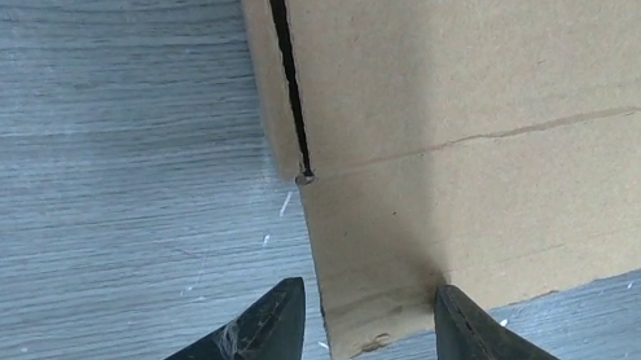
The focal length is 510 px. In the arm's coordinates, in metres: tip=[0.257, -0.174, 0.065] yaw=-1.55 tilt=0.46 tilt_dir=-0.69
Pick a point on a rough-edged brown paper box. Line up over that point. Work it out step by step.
Rough-edged brown paper box: at (543, 96)
Where the gripper would land: (364, 285)
Error right in the picture ≈ 0.047 m
Error up in the picture ≈ 0.054 m
Picture right, in the arm's axes = (cos(yaw), sin(yaw)) = (cos(-1.55), sin(-1.55)) = (0.021, -1.000)
Picture up, in the arm's axes = (-sin(yaw), cos(yaw)) = (1.000, 0.021)
Move = error right · picture right + error up · picture up = 0.047 · (0.021, -1.000) + 0.054 · (1.000, 0.021) = (0.055, -0.046) m
Goal = tip + move = (0.257, -0.174) + (0.055, -0.046) = (0.312, -0.220) m
Distance to move = √(0.055² + (-0.046)²) = 0.072 m
Lined up to begin with (within 0.02 m)? 0.072 ≥ 0.02, so no
